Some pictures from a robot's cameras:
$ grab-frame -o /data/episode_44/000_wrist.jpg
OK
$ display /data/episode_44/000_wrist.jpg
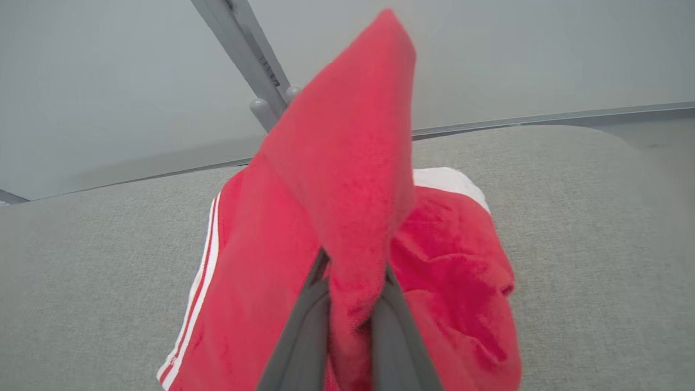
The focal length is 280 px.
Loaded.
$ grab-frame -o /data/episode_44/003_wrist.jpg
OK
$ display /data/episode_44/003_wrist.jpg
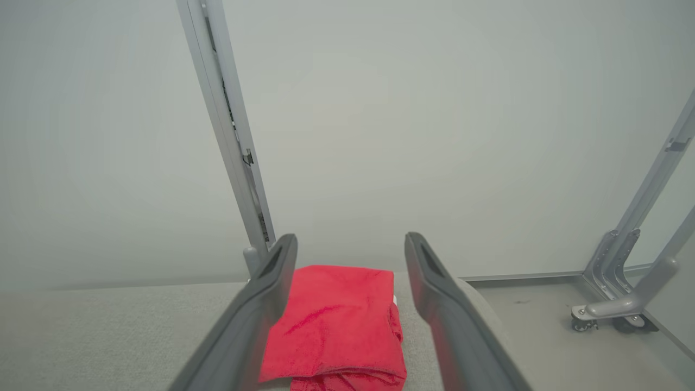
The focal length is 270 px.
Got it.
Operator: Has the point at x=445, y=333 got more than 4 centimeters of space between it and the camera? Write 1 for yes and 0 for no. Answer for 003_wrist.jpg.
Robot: 1
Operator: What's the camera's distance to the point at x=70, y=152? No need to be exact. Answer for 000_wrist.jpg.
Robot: 63 centimeters
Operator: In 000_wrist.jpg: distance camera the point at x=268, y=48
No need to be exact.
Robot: 45 centimeters
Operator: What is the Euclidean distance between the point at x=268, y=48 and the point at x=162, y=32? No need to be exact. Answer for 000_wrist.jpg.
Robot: 15 centimeters
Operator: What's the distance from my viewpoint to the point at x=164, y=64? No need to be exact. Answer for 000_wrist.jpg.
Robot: 46 centimeters
